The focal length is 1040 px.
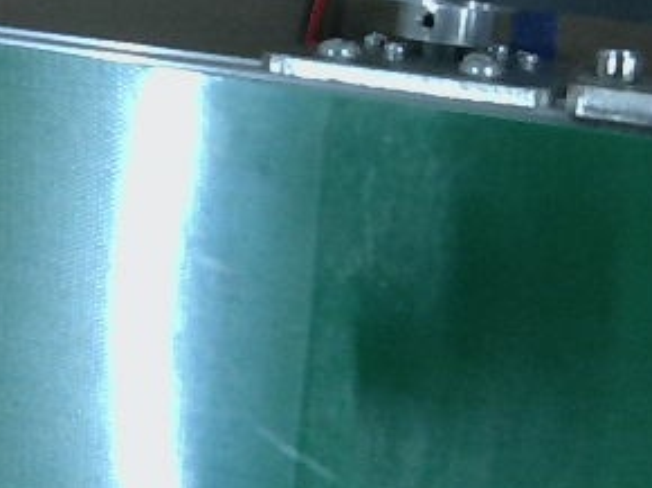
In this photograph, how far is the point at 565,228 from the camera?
0.164m

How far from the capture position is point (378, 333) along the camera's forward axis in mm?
178

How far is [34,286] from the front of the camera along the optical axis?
0.196 m

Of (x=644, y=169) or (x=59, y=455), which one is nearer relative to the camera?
(x=644, y=169)

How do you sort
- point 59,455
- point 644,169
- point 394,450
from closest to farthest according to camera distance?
1. point 644,169
2. point 394,450
3. point 59,455

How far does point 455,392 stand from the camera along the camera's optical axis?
17.6cm

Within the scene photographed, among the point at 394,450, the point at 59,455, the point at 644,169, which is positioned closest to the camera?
the point at 644,169

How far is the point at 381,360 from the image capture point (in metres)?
0.179

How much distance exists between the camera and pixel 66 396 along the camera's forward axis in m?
0.199

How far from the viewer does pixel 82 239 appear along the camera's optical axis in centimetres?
19.1

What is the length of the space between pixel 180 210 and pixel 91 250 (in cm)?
2.0

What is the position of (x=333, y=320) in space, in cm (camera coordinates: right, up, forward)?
(0.1, -1.3, 17.9)

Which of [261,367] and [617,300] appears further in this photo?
[261,367]

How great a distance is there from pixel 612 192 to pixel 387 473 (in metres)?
0.062

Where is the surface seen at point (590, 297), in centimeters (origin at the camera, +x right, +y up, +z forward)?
(4.2, -0.9, 16.6)

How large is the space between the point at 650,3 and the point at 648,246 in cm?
4.0

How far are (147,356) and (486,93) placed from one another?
3.07 inches

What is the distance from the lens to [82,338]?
195 mm

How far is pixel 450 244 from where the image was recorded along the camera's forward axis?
17.0cm

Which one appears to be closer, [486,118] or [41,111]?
[486,118]

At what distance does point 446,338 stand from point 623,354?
0.029 m

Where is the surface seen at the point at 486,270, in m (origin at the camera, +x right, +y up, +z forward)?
(0.026, -0.004, 0.170)
